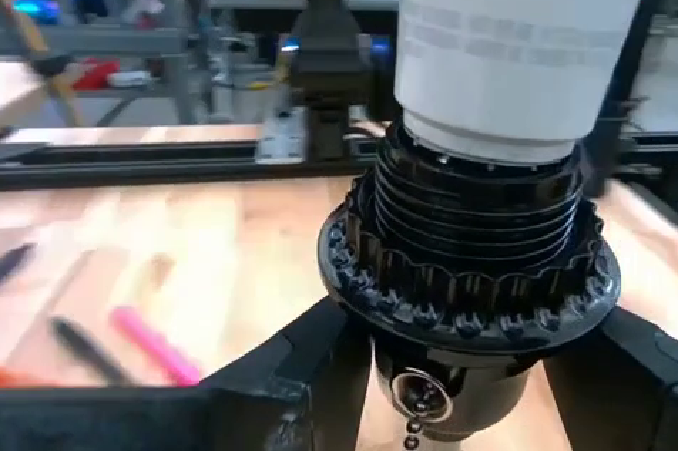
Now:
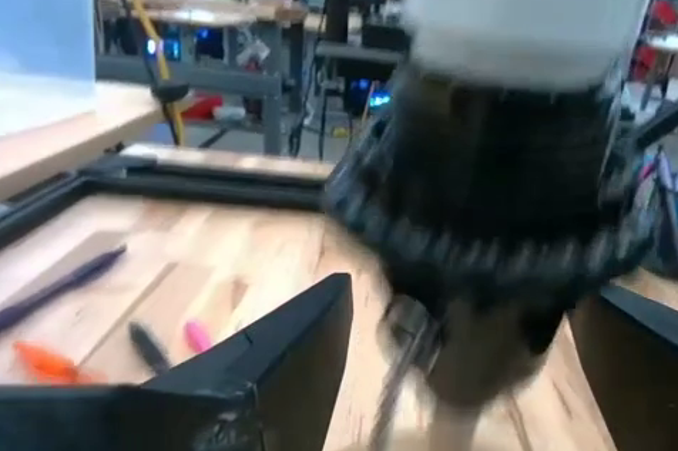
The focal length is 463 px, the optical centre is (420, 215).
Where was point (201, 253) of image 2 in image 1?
[116, 238]
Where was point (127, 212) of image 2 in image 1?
[25, 205]
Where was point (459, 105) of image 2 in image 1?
moved
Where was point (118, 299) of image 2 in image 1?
[33, 296]
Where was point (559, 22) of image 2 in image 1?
moved
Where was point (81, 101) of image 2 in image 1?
out of view
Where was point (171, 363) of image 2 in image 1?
[103, 350]
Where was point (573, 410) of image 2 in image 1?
hidden
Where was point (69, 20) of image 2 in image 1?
out of view
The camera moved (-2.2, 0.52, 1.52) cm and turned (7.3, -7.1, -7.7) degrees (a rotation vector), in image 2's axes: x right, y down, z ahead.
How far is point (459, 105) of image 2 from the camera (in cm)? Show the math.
Same point in image 1: it moved, so can't triangulate
Estimated depth ≈ 8.3 cm
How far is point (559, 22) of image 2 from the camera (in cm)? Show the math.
Same point in image 1: it moved, so can't triangulate
Estimated depth ≈ 7.7 cm
